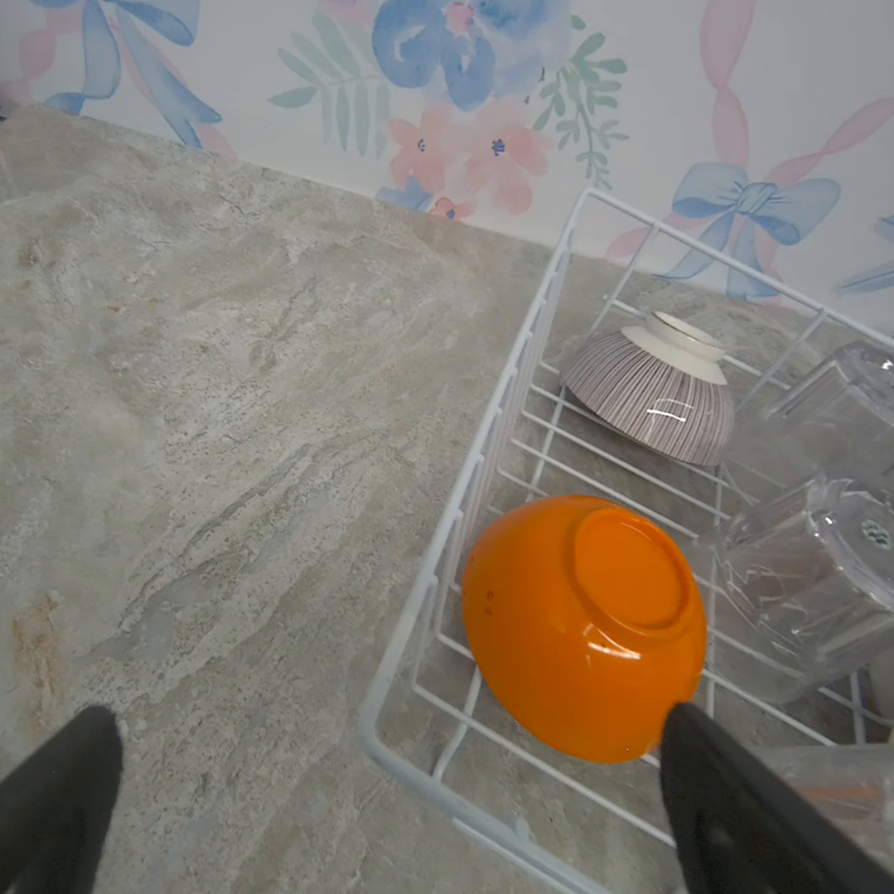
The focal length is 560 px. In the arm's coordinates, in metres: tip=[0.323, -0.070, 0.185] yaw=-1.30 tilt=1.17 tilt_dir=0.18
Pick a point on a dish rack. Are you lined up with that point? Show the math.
Dish rack: at (544, 448)
Spot straight below the gripper: (292, 842)
Gap right in the picture ≈ 0.145 m
Gap up in the picture ≈ 0.201 m
Picture right, in the arm's axes = (cos(yaw), sin(yaw)) = (cos(-1.30), sin(-1.30)) = (0.267, -0.964)
Picture up, in the arm's axes = (-sin(yaw), cos(yaw)) = (0.964, 0.267)
Move = gap right × picture right + gap up × picture up = 0.145 × (0.267, -0.964) + 0.201 × (0.964, 0.267) = (0.232, -0.086) m
Goal = tip + move = (0.323, -0.070) + (0.232, -0.086) = (0.555, -0.156) m
Length of the move = √(0.232² + (-0.086)²) = 0.247 m
Lined up (within 0.02 m)? 0.247 ≥ 0.02, so no
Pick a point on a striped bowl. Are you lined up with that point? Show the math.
Striped bowl: at (644, 375)
Spot straight below the gripper: (292, 842)
Gap right in the picture ≈ 0.188 m
Gap up in the picture ≈ 0.216 m
Picture right, in the arm's axes = (cos(yaw), sin(yaw)) = (cos(-1.30), sin(-1.30)) = (0.267, -0.964)
Picture up, in the arm's axes = (-sin(yaw), cos(yaw)) = (0.964, 0.267)
Move = gap right × picture right + gap up × picture up = 0.188 × (0.267, -0.964) + 0.216 × (0.964, 0.267) = (0.258, -0.124) m
Goal = tip + move = (0.323, -0.070) + (0.258, -0.124) = (0.581, -0.194) m
Length of the move = √(0.258² + (-0.124)²) = 0.286 m
Lined up (within 0.02 m)? 0.286 ≥ 0.02, so no
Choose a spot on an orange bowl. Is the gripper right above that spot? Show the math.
Orange bowl: at (582, 600)
Spot straight below the gripper: (292, 842)
Gap right in the picture ≈ 0.105 m
Gap up in the picture ≈ 0.071 m
Picture right, in the arm's axes = (cos(yaw), sin(yaw)) = (cos(-1.30), sin(-1.30)) = (0.267, -0.964)
Picture up, in the arm's axes = (-sin(yaw), cos(yaw)) = (0.964, 0.267)
Move = gap right × picture right + gap up × picture up = 0.105 × (0.267, -0.964) + 0.071 × (0.964, 0.267) = (0.096, -0.082) m
Goal = tip + move = (0.323, -0.070) + (0.096, -0.082) = (0.419, -0.152) m
Length of the move = √(0.096² + (-0.082)²) = 0.126 m
Lined up (within 0.02 m)? 0.126 ≥ 0.02, so no
